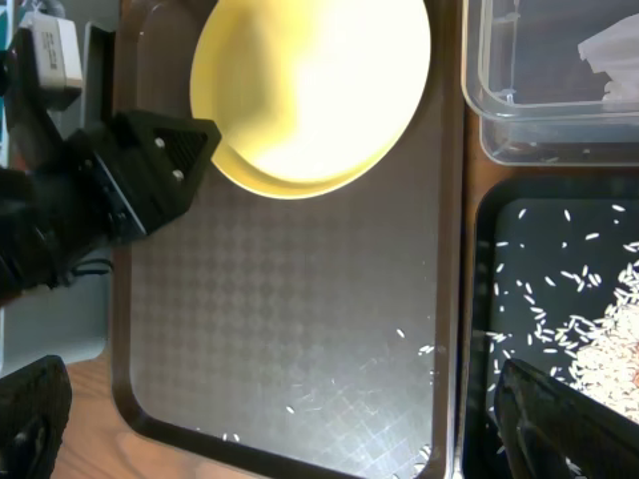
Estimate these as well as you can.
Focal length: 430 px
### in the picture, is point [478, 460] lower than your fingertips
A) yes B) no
A)

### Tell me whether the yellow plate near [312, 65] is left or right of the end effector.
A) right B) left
A)

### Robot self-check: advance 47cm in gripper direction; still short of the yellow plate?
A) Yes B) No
B)

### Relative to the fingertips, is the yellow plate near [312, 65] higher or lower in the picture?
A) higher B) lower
A)

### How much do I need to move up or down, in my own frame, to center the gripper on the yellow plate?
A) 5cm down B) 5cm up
B)

